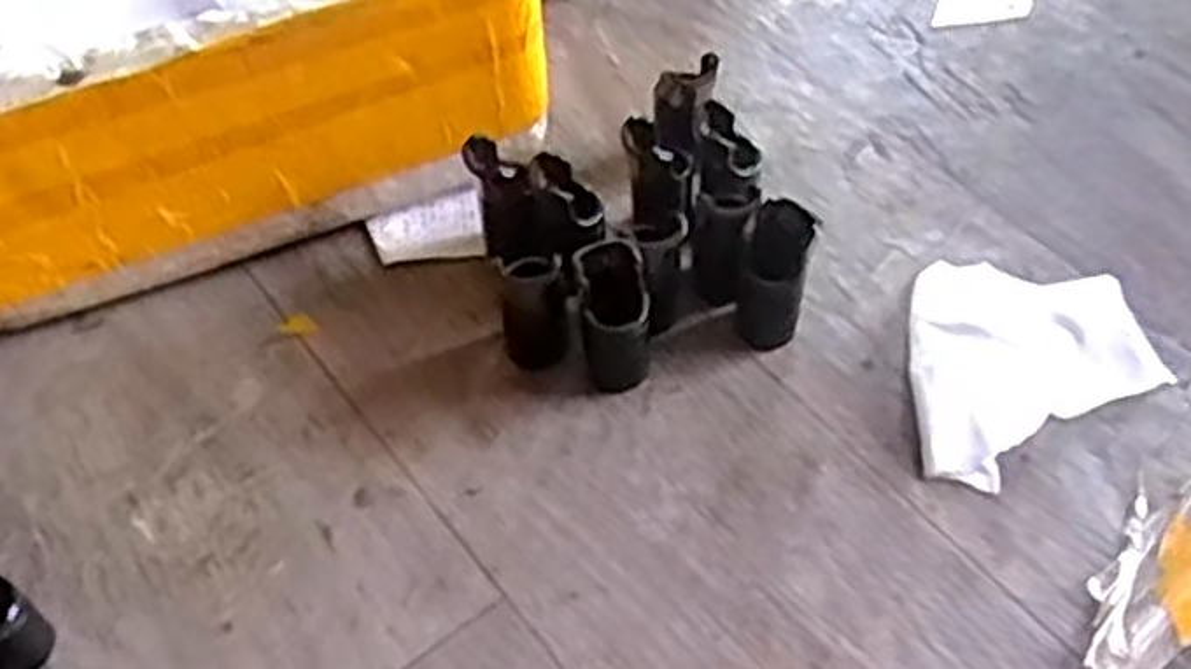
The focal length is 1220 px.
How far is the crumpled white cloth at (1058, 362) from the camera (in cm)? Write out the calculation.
Opposite edges: (909, 379), (1176, 379)
Real span: about 9.1 cm
Apparent span = 1176 - 909 = 267 px
Distance from the camera = focal length * real span / apparent span = 1220 * 9.1 / 267 = 41.6 cm
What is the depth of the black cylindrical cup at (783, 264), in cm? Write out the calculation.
Opposite edges: (788, 198), (755, 350)
Real span: about 5.4 cm
Apparent span = sqrt((788 - 755)^2 + (350 - 198)^2) = 156 px
Distance from the camera = focal length * real span / apparent span = 1220 * 5.4 / 156 = 42.2 cm
